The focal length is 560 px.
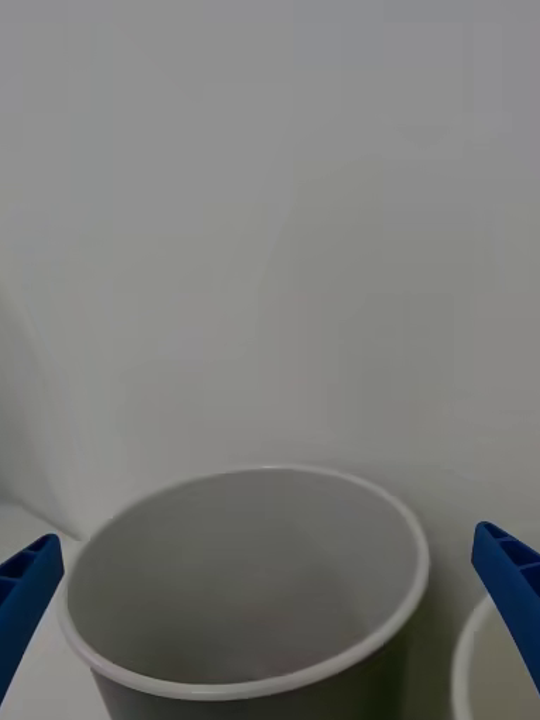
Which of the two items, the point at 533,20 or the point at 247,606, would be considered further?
the point at 247,606

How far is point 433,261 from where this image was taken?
329 mm

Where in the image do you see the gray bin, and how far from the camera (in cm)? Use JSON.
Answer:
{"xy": [250, 637], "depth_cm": 41.6}

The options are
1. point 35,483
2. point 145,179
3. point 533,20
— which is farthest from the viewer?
point 35,483

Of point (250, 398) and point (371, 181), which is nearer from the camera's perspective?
point (371, 181)

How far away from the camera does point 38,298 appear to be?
610 mm

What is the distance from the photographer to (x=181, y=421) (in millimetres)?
514

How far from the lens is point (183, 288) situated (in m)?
0.466

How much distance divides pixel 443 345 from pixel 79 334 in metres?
0.394

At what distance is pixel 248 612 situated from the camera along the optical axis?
0.413 metres

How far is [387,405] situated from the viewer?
368 mm

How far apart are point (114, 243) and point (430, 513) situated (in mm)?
354

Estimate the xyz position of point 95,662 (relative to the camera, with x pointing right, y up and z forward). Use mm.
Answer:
(-80, -138, 244)

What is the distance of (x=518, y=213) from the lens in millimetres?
295

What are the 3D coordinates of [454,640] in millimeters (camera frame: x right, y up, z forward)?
(129, -195, 374)

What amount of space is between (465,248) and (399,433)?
12.5cm

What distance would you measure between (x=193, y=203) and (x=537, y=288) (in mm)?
259

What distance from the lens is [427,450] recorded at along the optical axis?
13.89 inches
